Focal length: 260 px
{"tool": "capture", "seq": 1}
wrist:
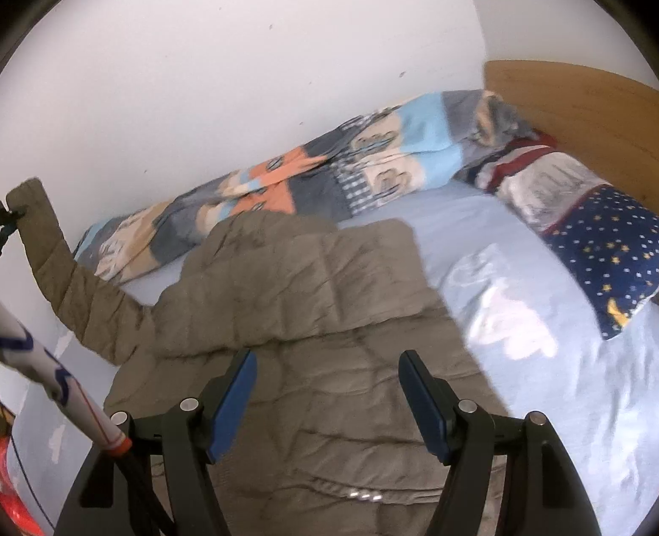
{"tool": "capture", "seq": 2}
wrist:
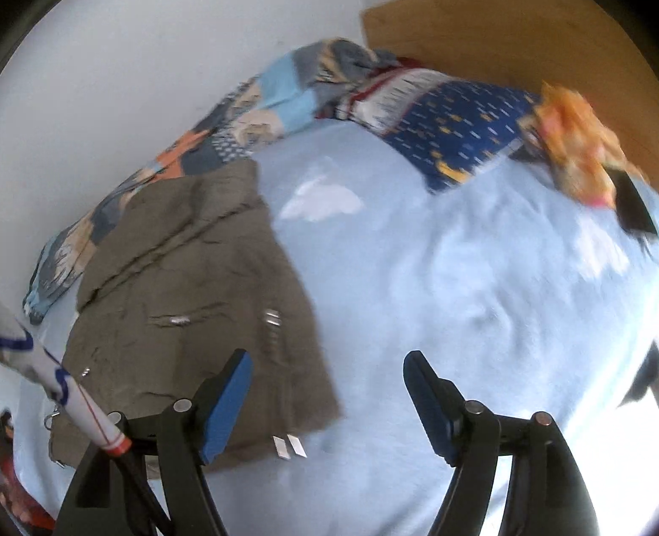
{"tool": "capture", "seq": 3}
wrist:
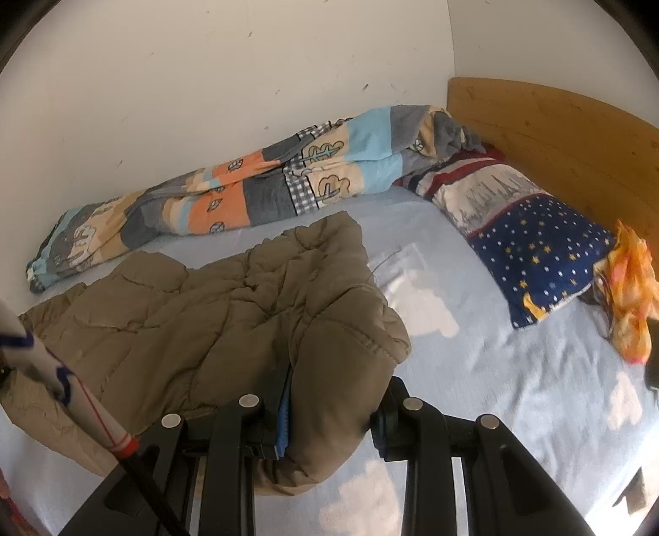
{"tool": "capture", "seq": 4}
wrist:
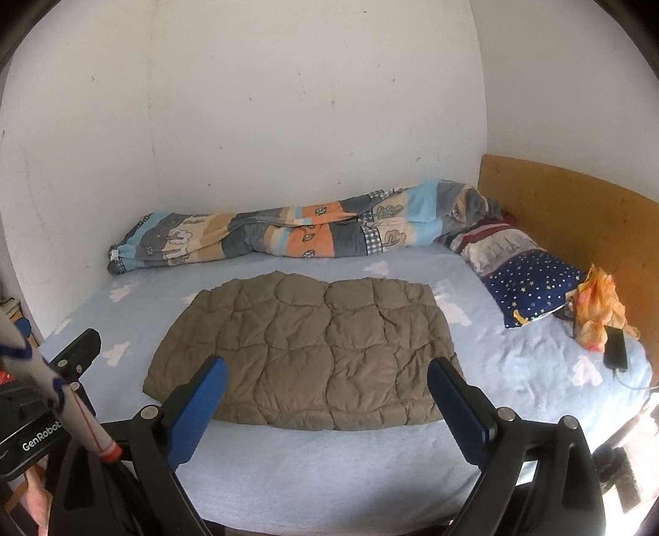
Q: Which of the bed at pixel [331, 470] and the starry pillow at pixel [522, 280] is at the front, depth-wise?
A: Between the starry pillow at pixel [522, 280] and the bed at pixel [331, 470], the nearer to the camera turns out to be the bed.
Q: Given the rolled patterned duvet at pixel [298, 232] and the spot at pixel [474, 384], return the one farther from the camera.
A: Ranking the rolled patterned duvet at pixel [298, 232] and the spot at pixel [474, 384] by depth, the farther comes out as the rolled patterned duvet at pixel [298, 232].
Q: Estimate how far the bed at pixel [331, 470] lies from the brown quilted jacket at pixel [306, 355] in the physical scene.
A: The brown quilted jacket at pixel [306, 355] and the bed at pixel [331, 470] sit about 17.8 cm from each other.
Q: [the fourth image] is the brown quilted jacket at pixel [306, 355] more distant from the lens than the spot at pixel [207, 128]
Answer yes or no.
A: No
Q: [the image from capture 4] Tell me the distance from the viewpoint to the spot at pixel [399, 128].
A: Relative to the camera, the spot at pixel [399, 128] sits at a depth of 122.5 cm.
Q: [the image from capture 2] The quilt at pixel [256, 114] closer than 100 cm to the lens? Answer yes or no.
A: Yes
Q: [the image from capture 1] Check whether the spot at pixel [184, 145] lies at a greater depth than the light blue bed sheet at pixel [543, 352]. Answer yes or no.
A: Yes
